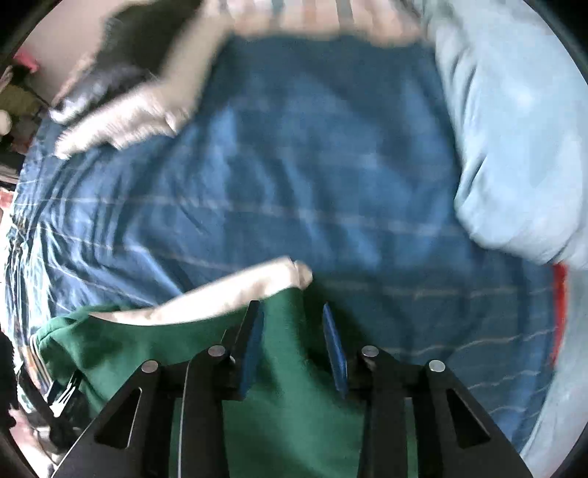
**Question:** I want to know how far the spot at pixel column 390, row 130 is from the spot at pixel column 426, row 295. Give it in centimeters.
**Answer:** 19.5 centimeters

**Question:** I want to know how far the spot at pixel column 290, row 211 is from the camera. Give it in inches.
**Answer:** 9.1 inches

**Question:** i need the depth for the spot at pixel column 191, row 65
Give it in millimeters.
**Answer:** 204 millimeters

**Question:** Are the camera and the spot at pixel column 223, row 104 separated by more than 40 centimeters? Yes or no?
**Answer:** No

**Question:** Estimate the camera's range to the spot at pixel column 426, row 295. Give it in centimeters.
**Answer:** 21.9 centimeters

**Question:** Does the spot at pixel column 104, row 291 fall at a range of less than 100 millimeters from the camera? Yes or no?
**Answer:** No

